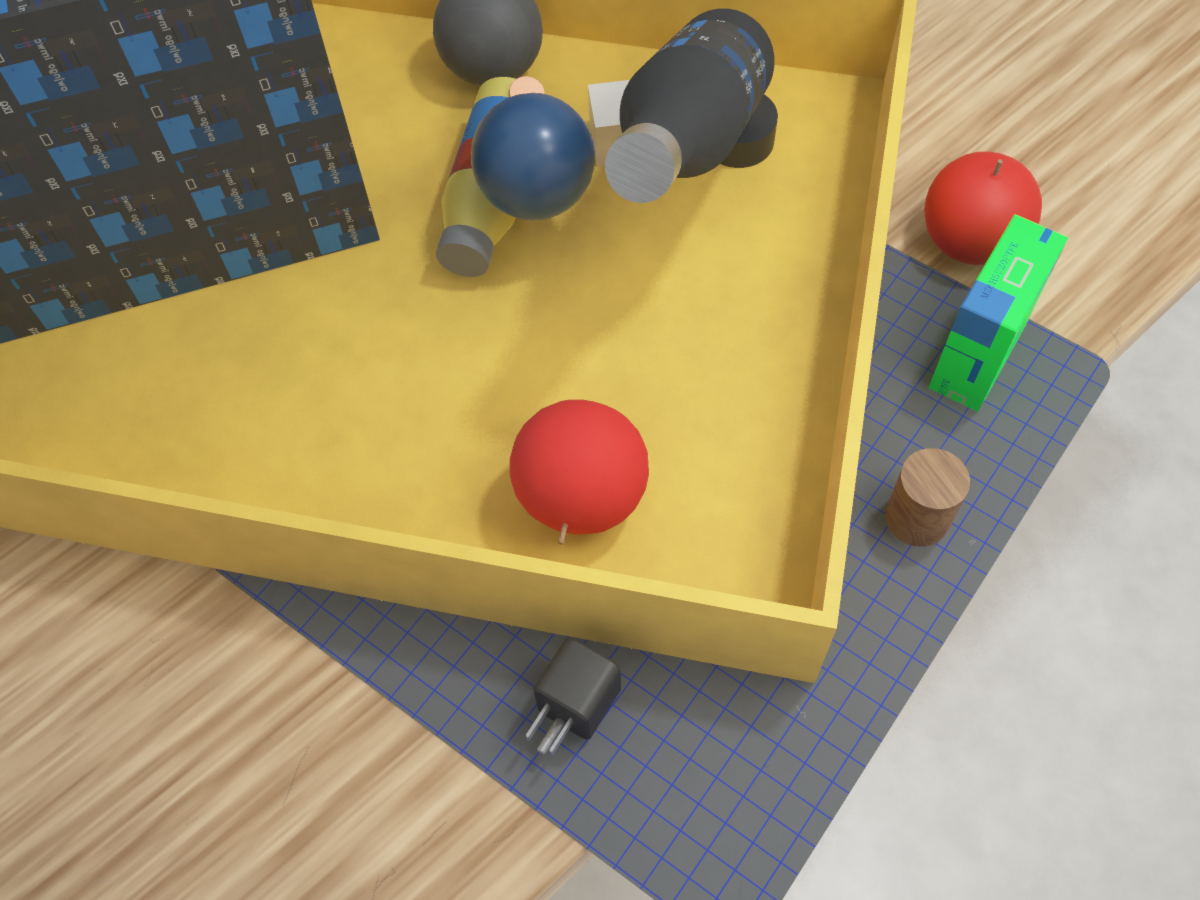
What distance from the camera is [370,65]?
79.9 centimetres

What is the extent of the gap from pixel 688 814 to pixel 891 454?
21.7cm

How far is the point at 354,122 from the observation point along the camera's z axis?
2.547 ft

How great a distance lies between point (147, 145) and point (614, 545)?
0.304 meters

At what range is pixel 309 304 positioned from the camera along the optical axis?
0.712 meters

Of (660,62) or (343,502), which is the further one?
(343,502)

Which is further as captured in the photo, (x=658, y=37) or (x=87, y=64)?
(x=658, y=37)

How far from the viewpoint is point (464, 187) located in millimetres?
697

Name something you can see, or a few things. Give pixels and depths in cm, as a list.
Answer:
- charger (574,693): 56.5 cm

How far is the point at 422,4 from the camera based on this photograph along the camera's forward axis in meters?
0.808

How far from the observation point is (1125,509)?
1.301 metres

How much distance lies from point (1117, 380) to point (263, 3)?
3.562 feet

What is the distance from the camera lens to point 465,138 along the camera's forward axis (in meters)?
0.721

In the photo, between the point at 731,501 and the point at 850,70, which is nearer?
the point at 731,501

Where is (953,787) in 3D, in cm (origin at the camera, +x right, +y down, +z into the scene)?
(32.9, 31.4, 117.1)

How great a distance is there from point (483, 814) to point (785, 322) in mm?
309

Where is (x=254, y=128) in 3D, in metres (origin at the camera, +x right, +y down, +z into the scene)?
(-0.173, -0.161, 0.630)

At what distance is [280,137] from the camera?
2.101ft
